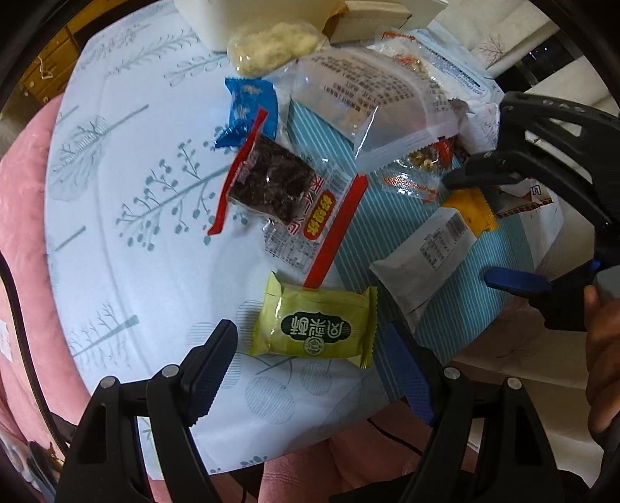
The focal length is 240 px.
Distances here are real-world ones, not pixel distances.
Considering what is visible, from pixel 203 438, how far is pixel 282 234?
15.4cm

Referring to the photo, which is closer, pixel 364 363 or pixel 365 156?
pixel 365 156

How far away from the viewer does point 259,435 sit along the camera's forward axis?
5.13 inches

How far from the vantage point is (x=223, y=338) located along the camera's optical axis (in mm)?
97

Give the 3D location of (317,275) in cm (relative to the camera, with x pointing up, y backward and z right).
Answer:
(-0.8, -14.6, 0.5)

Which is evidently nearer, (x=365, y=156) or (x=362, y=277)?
(x=365, y=156)

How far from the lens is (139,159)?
0.133 meters

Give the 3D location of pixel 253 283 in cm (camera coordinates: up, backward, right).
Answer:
(-1.2, -14.0, -3.3)

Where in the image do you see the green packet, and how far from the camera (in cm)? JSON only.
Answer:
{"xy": [314, 329], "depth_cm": 13.3}

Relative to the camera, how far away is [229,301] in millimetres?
137

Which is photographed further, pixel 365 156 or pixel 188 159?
pixel 188 159

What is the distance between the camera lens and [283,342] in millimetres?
130

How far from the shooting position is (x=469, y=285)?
0.168 meters

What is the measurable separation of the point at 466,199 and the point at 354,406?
0.581ft

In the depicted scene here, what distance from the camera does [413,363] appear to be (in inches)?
3.08

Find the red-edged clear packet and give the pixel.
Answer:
(289, 197)

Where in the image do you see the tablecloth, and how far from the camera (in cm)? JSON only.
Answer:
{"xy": [128, 128], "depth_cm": 13.2}

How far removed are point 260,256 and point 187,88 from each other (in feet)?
0.533

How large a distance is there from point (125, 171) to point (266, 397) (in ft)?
0.623

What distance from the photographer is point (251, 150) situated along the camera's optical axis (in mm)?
111
